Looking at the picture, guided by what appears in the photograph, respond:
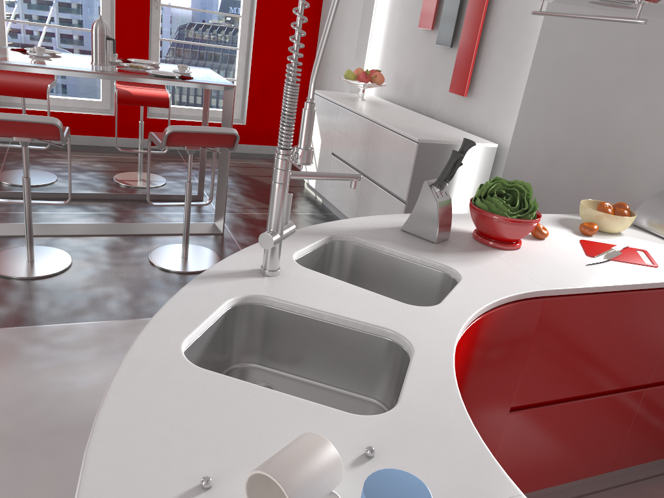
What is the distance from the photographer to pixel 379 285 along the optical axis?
174 centimetres

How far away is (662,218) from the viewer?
2233 mm

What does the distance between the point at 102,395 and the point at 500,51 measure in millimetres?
3149

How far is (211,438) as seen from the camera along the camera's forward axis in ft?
2.80

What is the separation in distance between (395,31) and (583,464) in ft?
13.1

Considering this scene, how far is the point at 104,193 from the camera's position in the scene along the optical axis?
4.22 m

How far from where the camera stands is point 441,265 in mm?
1635

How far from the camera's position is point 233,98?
142 inches

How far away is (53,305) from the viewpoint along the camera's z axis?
279 centimetres

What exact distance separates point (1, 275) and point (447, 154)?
8.58 feet

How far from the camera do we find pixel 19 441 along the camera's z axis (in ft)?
6.42

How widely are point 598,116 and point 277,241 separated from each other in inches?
85.8

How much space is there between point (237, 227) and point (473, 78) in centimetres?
197

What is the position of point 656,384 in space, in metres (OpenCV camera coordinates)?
(1.14, 0.47, 2.02)

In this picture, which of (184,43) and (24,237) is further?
(184,43)

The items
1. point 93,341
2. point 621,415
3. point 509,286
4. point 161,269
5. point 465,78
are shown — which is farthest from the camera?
point 465,78

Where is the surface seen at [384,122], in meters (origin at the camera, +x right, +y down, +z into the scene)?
(0.36, -0.86, 3.88)

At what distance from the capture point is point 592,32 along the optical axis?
287cm

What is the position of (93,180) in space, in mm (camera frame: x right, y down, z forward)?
(-1912, -547, 4601)

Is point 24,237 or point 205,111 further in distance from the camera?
point 205,111

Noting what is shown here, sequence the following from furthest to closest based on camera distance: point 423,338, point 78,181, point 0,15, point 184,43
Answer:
point 184,43
point 0,15
point 78,181
point 423,338

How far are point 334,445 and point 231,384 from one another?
0.22 metres
